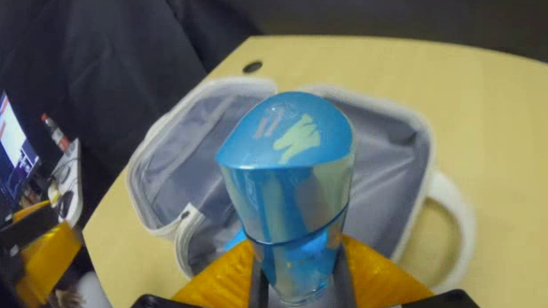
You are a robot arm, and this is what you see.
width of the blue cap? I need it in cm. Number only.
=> 3.9
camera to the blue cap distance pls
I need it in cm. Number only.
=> 7.2
